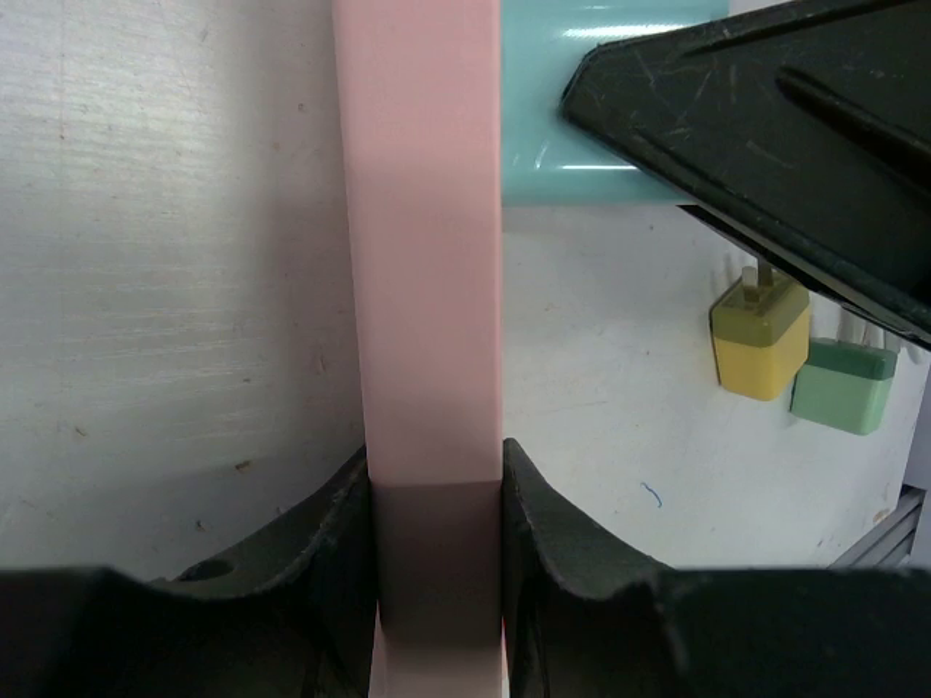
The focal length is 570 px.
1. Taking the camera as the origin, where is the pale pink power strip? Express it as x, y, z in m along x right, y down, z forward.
(-0.009, -0.045, 0.088)
